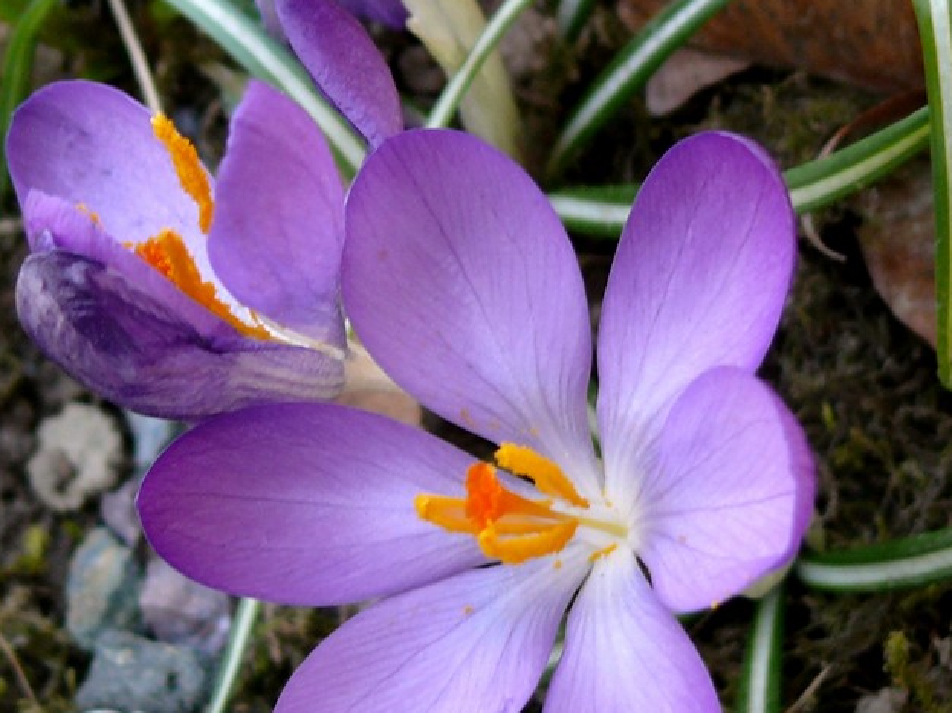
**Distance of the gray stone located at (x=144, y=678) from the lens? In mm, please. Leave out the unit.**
273

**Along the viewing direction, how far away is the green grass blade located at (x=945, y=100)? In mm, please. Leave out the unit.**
217

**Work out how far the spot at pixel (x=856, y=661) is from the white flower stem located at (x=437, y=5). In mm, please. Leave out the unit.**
81

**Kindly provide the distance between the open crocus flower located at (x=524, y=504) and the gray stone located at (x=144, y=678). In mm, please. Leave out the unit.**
76

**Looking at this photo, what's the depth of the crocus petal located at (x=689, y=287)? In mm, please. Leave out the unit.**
210

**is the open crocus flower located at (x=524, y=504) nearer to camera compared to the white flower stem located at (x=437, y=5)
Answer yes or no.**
yes

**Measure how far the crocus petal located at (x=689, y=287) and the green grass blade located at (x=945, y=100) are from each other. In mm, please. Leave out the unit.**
30

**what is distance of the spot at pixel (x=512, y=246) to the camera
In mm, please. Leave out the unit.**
216

